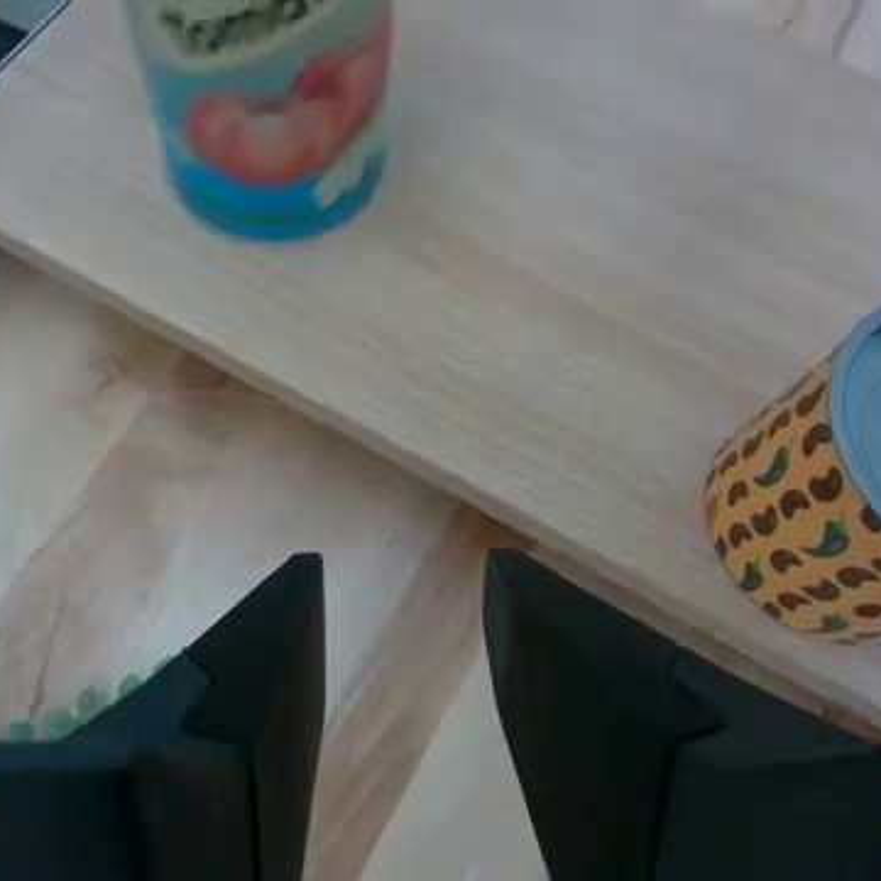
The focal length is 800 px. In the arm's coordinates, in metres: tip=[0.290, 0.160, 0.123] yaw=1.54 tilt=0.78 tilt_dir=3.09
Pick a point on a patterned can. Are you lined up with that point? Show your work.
Patterned can: at (265, 69)
Spot straight below the gripper: (361, 704)
Offset right in the picture ≈ -0.025 m
Offset up in the picture ≈ 0.126 m
Picture right, in the arm's axes = (cos(yaw), sin(yaw)) = (cos(1.54), sin(1.54)) = (0.031, 1.000)
Picture up, in the arm's axes = (-sin(yaw), cos(yaw)) = (-1.000, 0.031)
Move = offset right × picture right + offset up × picture up = -0.025 × (0.031, 1.000) + 0.126 × (-1.000, 0.031) = (-0.127, -0.021) m
Target = tip + move = (0.290, 0.160) + (-0.127, -0.021) = (0.163, 0.139) m
Length of the move = √((-0.127)² + (-0.021)²) = 0.129 m
Lined up (within 0.02 m)? 0.129 ≥ 0.02, so no
